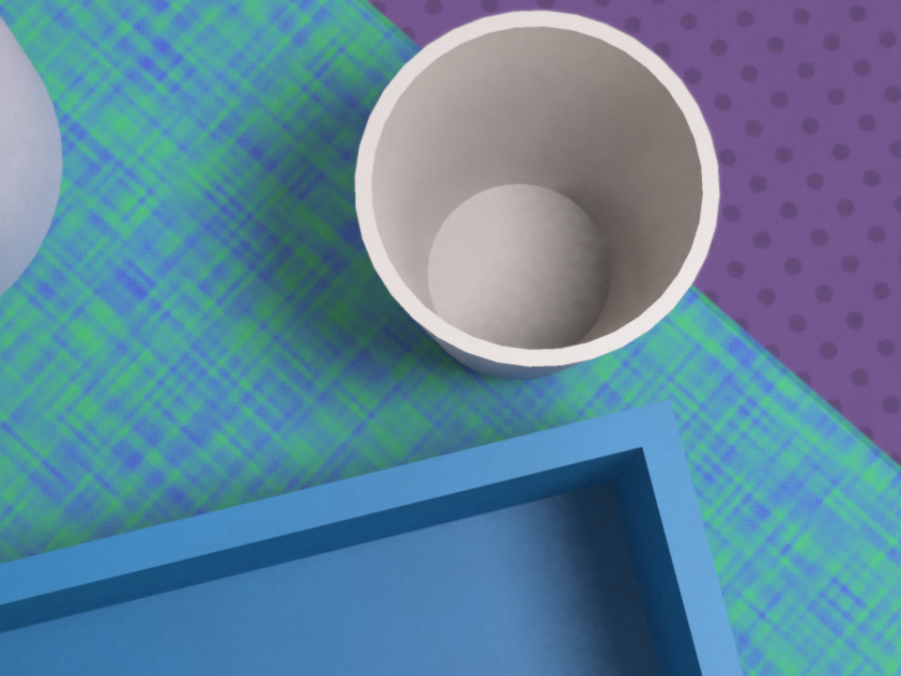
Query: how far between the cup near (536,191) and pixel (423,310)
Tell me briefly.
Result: approx 3.8 inches
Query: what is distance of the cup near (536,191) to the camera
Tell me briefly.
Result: 18.5 inches or so.
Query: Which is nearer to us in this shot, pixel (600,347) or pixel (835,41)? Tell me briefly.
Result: It's pixel (600,347).
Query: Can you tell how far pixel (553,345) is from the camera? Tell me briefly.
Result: Looks like 18.3 inches.
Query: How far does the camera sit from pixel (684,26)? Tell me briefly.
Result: The depth is 49.9 inches.
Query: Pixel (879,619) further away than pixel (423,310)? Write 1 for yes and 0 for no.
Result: 1
